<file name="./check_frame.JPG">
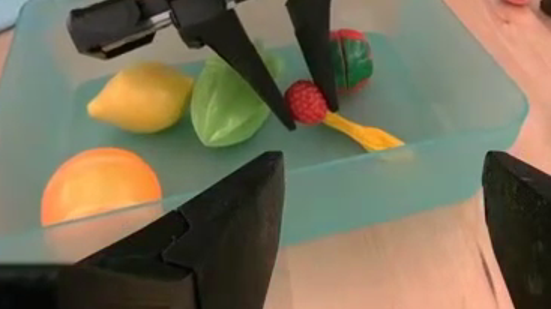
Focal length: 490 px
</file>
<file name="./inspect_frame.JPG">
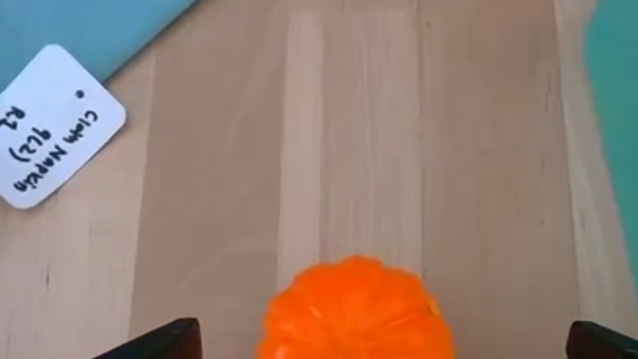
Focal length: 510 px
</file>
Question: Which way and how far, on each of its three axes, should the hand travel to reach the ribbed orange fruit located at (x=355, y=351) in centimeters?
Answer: left by 0.7 centimeters / down by 0.6 centimeters / forward by 0.7 centimeters

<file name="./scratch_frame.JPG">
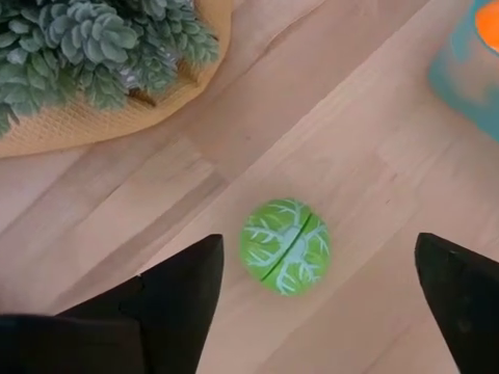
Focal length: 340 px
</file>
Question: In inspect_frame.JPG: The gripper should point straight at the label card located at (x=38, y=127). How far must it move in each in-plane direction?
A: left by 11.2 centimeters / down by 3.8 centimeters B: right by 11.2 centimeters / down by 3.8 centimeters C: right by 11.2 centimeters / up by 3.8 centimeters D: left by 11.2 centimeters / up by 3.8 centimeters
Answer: D

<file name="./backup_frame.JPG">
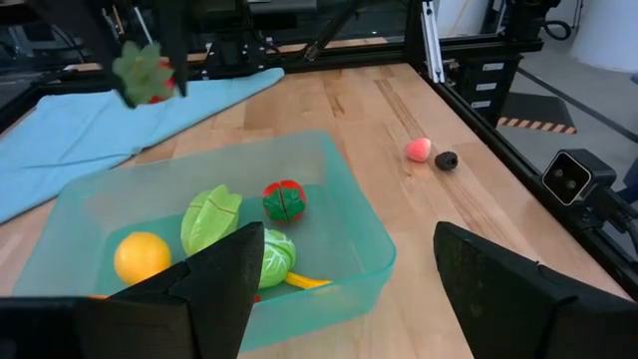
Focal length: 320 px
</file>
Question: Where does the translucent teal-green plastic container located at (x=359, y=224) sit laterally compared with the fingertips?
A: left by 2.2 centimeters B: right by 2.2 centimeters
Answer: B

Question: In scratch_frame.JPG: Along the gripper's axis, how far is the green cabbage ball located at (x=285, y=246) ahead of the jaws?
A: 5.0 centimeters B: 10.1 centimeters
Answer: A

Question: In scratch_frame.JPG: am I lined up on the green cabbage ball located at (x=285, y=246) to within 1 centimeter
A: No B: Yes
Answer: A

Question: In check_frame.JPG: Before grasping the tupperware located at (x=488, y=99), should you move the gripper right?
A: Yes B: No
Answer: A

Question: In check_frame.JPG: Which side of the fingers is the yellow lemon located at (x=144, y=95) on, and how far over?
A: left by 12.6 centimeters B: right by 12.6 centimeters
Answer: A

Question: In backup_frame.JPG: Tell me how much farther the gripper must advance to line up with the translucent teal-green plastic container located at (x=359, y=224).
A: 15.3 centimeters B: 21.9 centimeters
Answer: A

